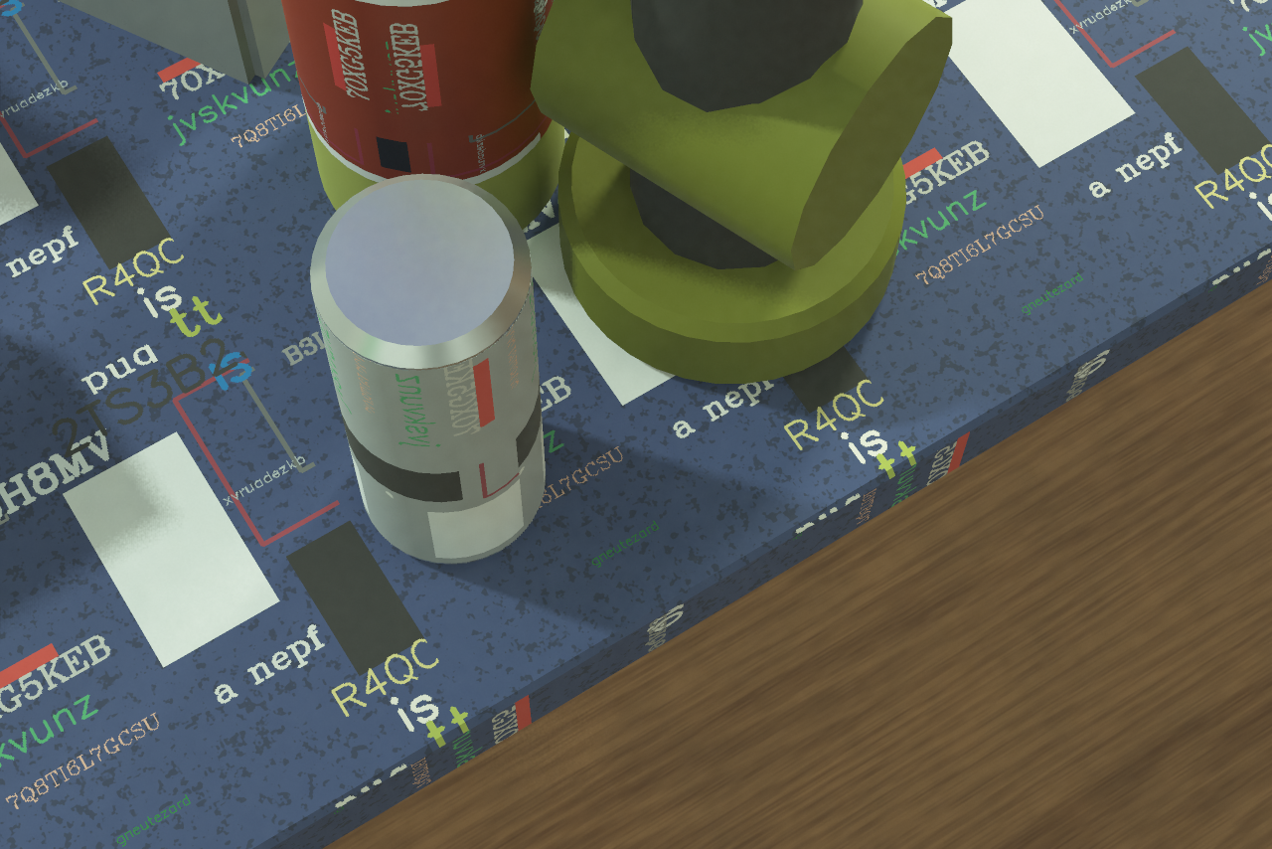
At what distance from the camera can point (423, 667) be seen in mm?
679

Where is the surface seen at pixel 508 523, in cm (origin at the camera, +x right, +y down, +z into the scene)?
(-3.5, 2.7, 67.5)

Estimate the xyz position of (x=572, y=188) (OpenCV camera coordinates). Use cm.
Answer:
(-1.8, -6.8, 70.3)

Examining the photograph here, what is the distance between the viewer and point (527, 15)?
64.2cm

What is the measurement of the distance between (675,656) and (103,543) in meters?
1.01

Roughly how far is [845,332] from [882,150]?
72 mm

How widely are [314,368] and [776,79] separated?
0.19 m

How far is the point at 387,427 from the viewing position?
0.61 meters

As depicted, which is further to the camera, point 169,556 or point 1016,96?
point 1016,96

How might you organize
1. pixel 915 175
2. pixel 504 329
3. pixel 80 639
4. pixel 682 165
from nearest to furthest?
pixel 504 329 < pixel 682 165 < pixel 80 639 < pixel 915 175

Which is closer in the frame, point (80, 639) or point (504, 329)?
point (504, 329)

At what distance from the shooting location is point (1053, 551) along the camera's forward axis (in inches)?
67.39

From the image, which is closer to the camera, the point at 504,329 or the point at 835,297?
the point at 504,329

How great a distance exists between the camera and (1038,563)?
170.8 centimetres

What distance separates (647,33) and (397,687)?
0.645ft

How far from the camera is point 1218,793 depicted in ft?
5.38

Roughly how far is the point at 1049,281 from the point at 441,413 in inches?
8.74

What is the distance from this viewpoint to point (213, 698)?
0.67 metres

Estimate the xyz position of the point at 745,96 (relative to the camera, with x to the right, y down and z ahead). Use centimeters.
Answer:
(2.7, -8.2, 60.7)

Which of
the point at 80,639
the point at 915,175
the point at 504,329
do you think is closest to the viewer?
the point at 504,329

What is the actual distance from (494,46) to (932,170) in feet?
0.55

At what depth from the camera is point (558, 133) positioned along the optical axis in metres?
0.72

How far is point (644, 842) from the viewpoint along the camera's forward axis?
1.62m
